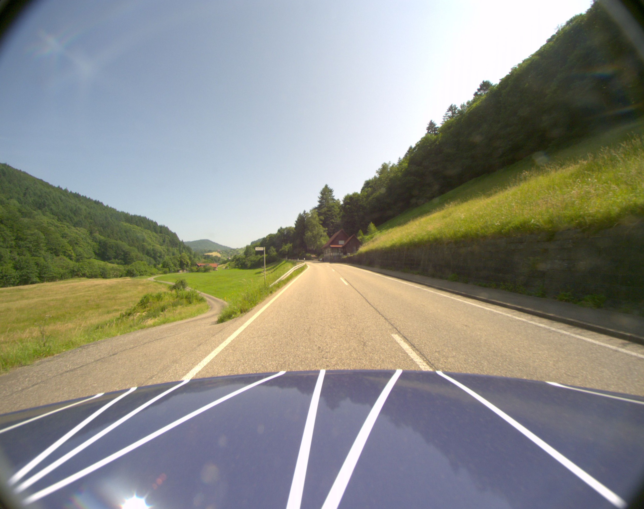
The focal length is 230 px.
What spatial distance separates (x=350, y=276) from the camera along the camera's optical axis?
18.2m

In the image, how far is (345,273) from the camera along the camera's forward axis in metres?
21.0

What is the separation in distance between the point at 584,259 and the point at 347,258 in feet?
138

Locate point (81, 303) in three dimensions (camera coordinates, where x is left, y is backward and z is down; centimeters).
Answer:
(5121, -4782, 982)

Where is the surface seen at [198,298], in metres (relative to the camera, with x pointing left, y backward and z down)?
(20.86, -37.76, 6.95)

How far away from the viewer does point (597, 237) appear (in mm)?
5683

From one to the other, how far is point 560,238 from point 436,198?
2787 inches

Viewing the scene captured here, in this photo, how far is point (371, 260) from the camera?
30482 millimetres

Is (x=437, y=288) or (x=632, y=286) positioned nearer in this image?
(x=632, y=286)

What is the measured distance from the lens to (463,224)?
11.6 meters

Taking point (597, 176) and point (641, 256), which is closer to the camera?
point (641, 256)

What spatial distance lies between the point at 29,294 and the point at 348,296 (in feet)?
334

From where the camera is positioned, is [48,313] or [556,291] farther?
[48,313]

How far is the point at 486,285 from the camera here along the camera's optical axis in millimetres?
9142

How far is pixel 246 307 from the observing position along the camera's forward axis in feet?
23.1

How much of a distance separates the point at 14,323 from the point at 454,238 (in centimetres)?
5689

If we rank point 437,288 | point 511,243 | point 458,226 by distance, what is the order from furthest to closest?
point 458,226 > point 437,288 > point 511,243

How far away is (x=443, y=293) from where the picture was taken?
9.52 metres

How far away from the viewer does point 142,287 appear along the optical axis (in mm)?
77137

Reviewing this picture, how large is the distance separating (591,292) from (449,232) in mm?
7515

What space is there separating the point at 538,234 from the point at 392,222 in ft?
206

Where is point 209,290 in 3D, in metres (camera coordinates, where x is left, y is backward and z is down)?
(34.84, -69.08, 10.17)

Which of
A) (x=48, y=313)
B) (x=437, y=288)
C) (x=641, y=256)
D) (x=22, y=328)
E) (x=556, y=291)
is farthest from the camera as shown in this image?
(x=48, y=313)
